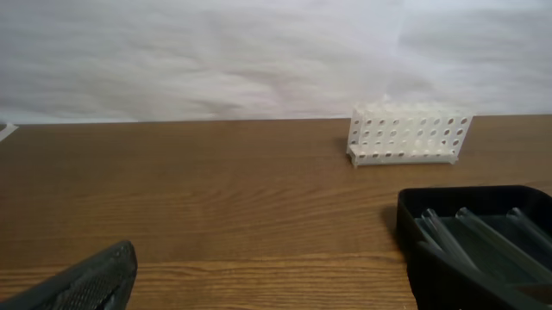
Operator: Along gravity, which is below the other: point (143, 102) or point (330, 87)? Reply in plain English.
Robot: Of point (143, 102) and point (330, 87), point (143, 102) is lower.
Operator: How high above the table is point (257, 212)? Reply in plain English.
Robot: Point (257, 212) is 0.0 cm above the table.
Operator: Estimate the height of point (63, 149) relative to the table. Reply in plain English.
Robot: Relative to the table, the height of point (63, 149) is 0.0 cm.
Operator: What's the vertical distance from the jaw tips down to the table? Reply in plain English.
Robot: The fingertips are 17.4 cm off the table.
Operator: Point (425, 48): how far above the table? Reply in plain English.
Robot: Measured up from the table, point (425, 48) is at 15.3 cm.
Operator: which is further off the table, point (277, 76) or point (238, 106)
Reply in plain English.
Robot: Of point (277, 76) and point (238, 106), point (277, 76) is higher.
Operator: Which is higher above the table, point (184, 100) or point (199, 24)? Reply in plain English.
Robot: Of point (184, 100) and point (199, 24), point (199, 24) is higher.
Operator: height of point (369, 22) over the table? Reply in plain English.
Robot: Measured up from the table, point (369, 22) is at 20.2 cm.
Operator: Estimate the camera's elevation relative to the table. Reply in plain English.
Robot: The camera is 25.3 cm above the table.
